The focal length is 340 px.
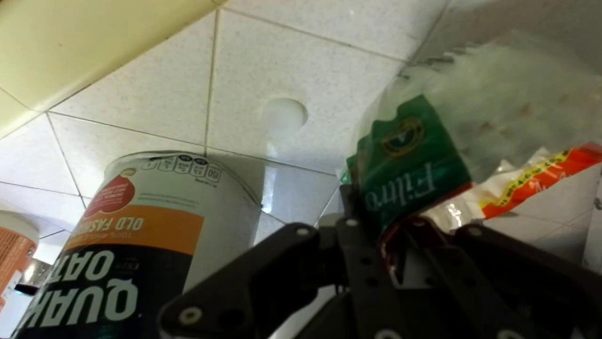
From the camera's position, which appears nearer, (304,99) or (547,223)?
(304,99)

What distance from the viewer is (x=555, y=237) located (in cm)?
34.2

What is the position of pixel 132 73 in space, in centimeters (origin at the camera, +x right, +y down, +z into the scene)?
(-10.4, -5.9, 20.9)

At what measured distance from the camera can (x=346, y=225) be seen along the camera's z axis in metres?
0.126

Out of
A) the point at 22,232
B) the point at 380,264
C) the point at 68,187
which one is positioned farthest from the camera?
the point at 22,232

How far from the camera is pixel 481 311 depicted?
0.076 meters

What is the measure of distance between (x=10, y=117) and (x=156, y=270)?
15.0 centimetres

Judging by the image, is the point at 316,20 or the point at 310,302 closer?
the point at 310,302

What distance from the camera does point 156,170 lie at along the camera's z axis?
25.2 centimetres

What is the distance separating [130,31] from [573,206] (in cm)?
36.4

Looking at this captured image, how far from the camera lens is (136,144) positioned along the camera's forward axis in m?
0.260

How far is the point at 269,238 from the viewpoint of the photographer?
115 millimetres

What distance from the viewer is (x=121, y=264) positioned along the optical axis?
0.204 meters

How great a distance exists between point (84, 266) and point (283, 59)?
0.556ft

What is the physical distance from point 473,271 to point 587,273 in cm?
3.7

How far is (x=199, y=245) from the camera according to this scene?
0.228 meters

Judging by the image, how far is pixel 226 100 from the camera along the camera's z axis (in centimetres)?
22.4

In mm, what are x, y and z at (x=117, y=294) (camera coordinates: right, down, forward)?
(-104, 70, 193)

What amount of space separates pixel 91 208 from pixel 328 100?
0.596 ft

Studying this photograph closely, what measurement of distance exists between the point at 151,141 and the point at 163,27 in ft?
0.330

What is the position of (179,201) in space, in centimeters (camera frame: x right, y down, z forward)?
(-8.6, 2.2, 23.9)

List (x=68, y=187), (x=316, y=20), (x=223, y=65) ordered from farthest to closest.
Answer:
(x=68, y=187) → (x=223, y=65) → (x=316, y=20)

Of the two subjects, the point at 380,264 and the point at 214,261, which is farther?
the point at 214,261
